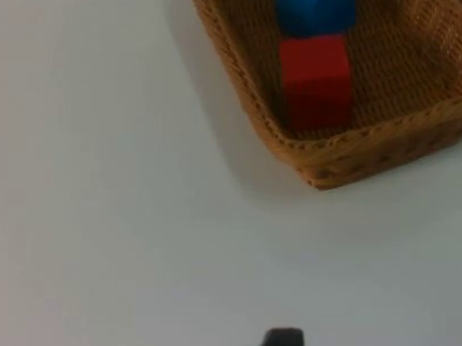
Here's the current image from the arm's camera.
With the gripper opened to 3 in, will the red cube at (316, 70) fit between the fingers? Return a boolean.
True

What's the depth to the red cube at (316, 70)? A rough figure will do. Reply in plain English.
20 in from the camera.

